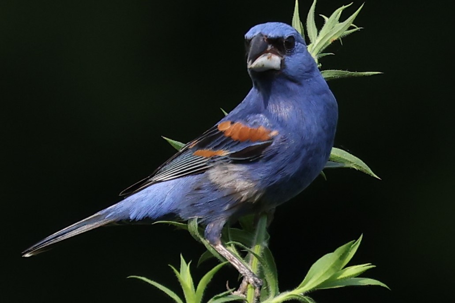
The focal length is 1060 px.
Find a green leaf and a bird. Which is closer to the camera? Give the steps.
Green leaf: at (353, 283), depth ~ 39.1 cm
Bird: at (240, 149), depth ~ 46.5 cm
Compare the depths: 39.1 < 46.5
Closer: green leaf
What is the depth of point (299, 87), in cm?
44.8
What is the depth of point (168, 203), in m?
0.470
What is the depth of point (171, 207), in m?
0.469
